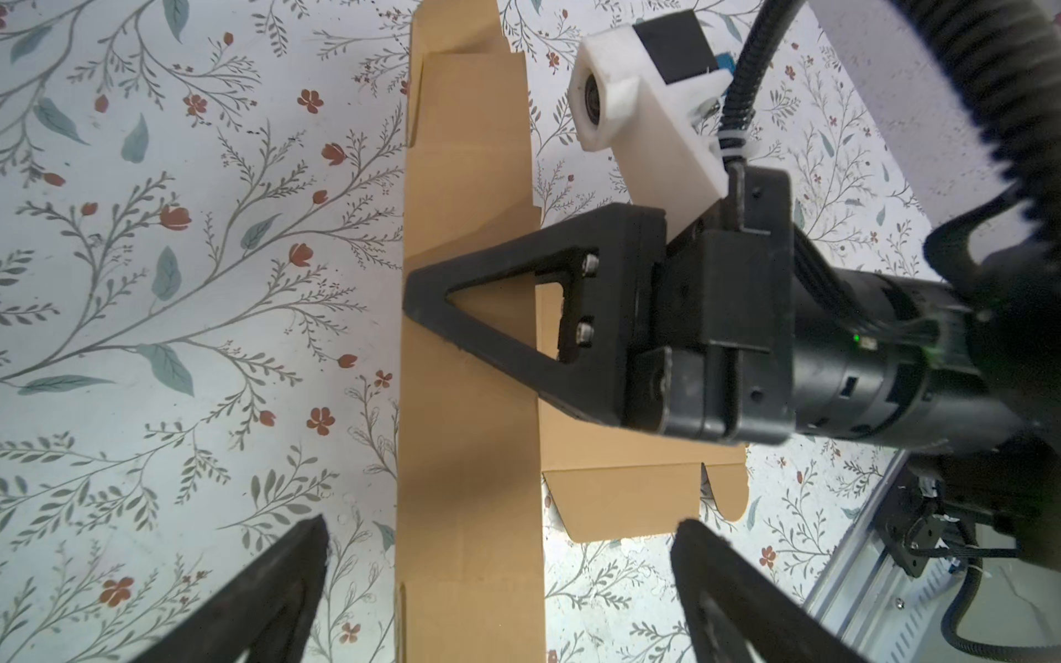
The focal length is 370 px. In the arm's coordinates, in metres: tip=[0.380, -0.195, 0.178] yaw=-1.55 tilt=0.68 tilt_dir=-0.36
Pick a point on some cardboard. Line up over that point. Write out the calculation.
Cardboard: pixel (624, 479)
Where the gripper would land: (475, 499)
Gap right in the image: about 0.138 m
Gap up in the image: about -0.026 m (measured parallel to the ground, though from here the point appears above the landing spot)
Image right, in the arm's axes = (cos(yaw), sin(yaw)) = (cos(-1.55), sin(-1.55)) = (0.021, -1.000)
Image up, in the arm's axes = (-sin(yaw), cos(yaw)) = (1.000, 0.021)
Move = gap right * image right + gap up * image up = 0.138 * (0.021, -1.000) + (-0.026) * (1.000, 0.021) = (-0.023, -0.139) m
New position = tip + move = (0.380, -0.195) + (-0.023, -0.139) = (0.357, -0.334) m
Length of the move = sqrt((-0.023)^2 + (-0.139)^2) = 0.141 m
Lined up to begin with (within 0.02 m)? 0.141 >= 0.02, so no
